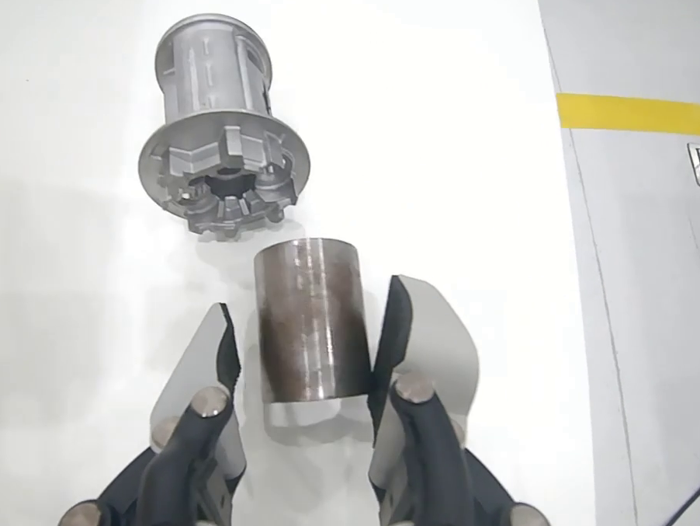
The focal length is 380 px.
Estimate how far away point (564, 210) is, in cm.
16.5
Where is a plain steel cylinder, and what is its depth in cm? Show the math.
Position in the image: (310, 294)
Endpoints: (306, 238), (318, 400)
Size in pixels = √((318 - 306)² + (400 - 238)²) = 162 px
Real size ≈ 4.7 cm
Distance from the camera = focal length × real size / size in pixels = 380 × 4.7 / 162 = 11.0 cm
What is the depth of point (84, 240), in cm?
16.0
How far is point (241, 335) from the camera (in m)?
0.154
